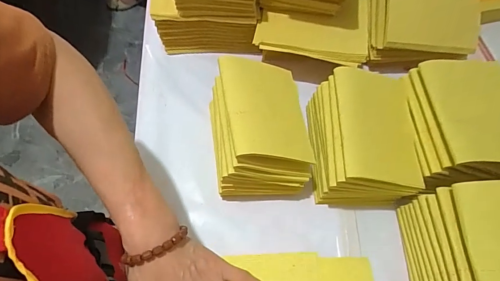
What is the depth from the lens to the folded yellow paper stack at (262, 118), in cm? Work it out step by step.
Opposite edges: (252, 58), (252, 196)
Real size across the line of sight: about 18.7 cm
Apparent size = 196 - 58 = 138 px
Focal length: about 330 px
Depth = focal length * real size / apparent size = 330 * 18.7 / 138 = 44.7 cm
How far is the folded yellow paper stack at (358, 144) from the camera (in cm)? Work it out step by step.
Opposite edges: (360, 68), (360, 206)
Real size across the line of sight: about 19.5 cm
Apparent size = 206 - 68 = 138 px
Depth = focal length * real size / apparent size = 330 * 19.5 / 138 = 46.6 cm
